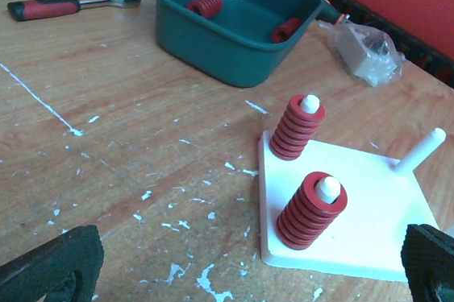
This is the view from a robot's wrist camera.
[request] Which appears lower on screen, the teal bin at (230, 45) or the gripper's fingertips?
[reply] the gripper's fingertips
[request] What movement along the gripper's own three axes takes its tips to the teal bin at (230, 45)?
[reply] 2 centimetres left, 1 centimetre up, 24 centimetres forward
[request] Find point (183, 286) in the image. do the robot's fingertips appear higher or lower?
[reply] higher
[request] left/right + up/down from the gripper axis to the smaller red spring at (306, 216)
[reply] 3 centimetres right and 6 centimetres down
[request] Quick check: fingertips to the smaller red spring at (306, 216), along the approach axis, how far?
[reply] 8 centimetres
